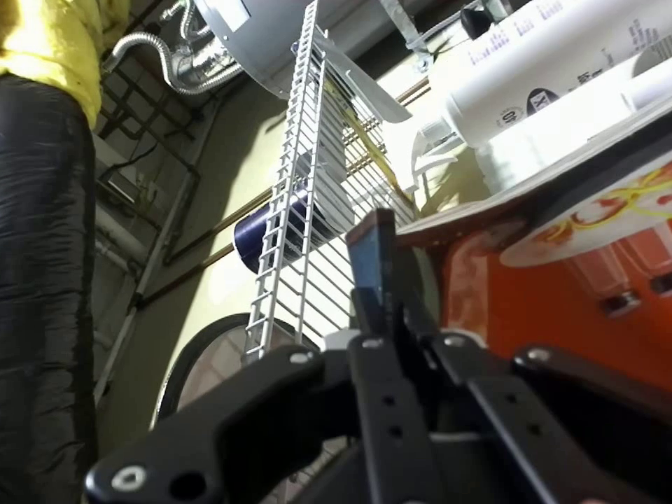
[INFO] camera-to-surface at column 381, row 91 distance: 0.88 m
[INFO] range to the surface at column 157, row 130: 2.07 m
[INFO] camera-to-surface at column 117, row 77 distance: 2.00 m
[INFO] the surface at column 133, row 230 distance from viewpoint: 1.72 m
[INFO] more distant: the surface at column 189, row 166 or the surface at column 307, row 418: The surface at column 189, row 166
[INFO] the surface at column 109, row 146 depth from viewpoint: 1.86 m
